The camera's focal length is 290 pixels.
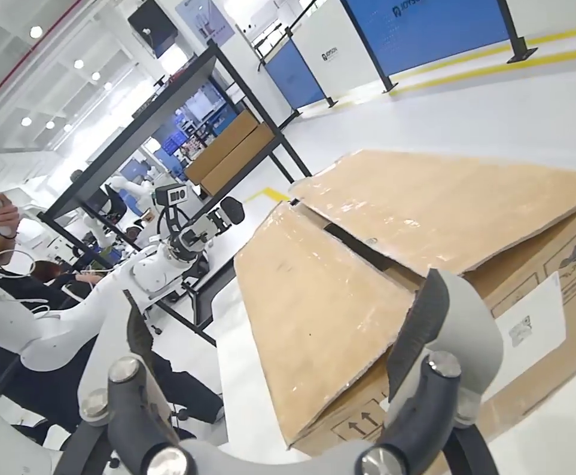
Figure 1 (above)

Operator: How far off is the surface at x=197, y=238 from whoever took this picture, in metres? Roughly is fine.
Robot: About 0.57 meters
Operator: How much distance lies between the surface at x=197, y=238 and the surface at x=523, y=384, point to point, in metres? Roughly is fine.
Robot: About 0.53 meters
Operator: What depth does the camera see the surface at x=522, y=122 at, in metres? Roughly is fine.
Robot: About 1.44 meters
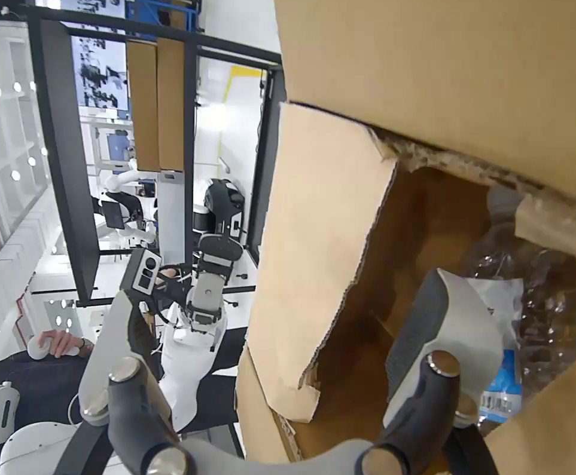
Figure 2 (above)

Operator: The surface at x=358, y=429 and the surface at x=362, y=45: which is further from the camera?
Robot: The surface at x=358, y=429
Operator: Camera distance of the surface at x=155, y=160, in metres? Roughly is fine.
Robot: About 0.78 meters
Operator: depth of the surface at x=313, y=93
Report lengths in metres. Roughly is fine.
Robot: About 0.16 meters
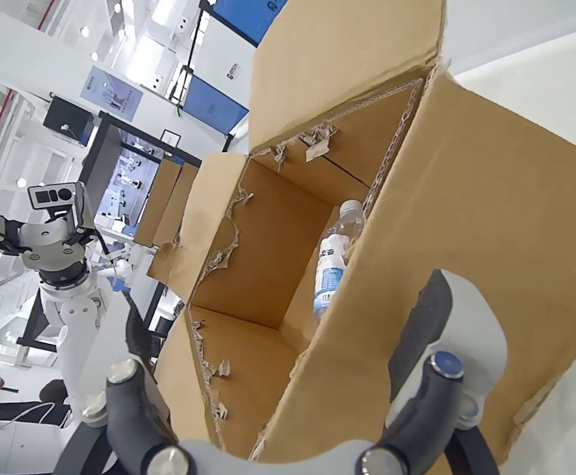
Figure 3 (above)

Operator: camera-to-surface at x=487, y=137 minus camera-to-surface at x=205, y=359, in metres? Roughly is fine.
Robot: About -0.15 meters
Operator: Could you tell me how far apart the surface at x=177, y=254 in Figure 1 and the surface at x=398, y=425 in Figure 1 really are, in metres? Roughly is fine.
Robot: About 0.59 meters
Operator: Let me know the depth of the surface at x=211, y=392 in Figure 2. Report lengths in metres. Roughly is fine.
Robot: About 0.97 meters
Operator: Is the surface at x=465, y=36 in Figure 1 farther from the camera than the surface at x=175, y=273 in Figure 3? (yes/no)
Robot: Yes
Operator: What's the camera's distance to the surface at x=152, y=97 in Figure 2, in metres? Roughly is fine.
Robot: About 0.72 meters
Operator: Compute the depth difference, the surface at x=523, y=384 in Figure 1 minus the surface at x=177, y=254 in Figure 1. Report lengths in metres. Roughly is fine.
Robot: About -0.39 meters
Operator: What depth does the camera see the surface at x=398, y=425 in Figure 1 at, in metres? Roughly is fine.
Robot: About 0.06 meters
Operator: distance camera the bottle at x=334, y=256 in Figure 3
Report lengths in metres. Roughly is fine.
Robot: About 0.31 meters
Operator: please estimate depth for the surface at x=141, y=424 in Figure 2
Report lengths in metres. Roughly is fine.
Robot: About 0.06 meters
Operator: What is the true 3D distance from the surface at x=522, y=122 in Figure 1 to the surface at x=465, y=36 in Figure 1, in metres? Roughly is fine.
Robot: About 1.16 meters
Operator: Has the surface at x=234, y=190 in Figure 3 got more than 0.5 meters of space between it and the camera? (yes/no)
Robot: No
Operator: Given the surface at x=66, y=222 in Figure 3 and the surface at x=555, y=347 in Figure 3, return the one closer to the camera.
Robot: The surface at x=555, y=347 in Figure 3
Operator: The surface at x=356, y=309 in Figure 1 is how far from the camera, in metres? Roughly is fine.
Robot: About 0.20 meters
